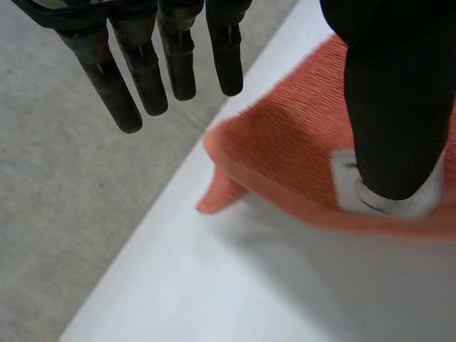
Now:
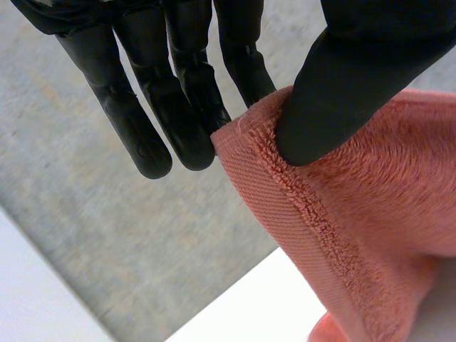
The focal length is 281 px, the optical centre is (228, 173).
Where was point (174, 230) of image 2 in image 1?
[14, 209]
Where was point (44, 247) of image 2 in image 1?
out of view
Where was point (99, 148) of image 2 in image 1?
out of view
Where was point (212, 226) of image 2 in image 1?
[68, 188]
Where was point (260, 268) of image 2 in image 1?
[147, 219]
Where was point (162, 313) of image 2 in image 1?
[37, 317]
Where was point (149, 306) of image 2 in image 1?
[14, 315]
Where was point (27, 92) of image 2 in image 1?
out of view
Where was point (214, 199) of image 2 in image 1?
[58, 154]
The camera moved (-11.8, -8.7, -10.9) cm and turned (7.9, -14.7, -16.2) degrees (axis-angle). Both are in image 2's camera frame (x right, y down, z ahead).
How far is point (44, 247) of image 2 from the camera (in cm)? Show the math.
Match in image 1: out of view, so can't triangulate
Estimated depth ≈ 59.2 cm
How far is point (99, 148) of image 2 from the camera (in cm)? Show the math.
Match in image 1: out of view, so can't triangulate
Estimated depth ≈ 60.6 cm
